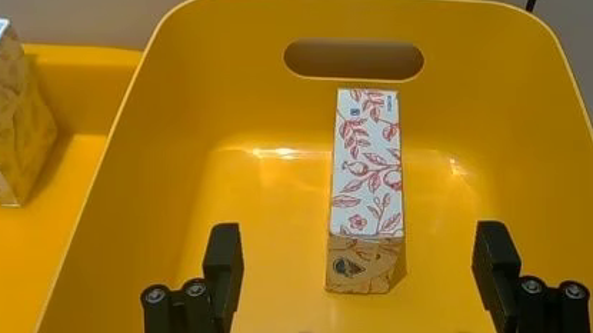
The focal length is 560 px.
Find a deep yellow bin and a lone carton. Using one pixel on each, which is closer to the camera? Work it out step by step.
Deep yellow bin: pixel (493, 100), depth ≈ 33.1 cm
Lone carton: pixel (367, 185), depth ≈ 28.3 cm
Depths: 28.3 < 33.1
Closer: lone carton
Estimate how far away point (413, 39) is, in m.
0.31
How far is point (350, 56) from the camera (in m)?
0.34
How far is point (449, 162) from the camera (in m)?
0.37
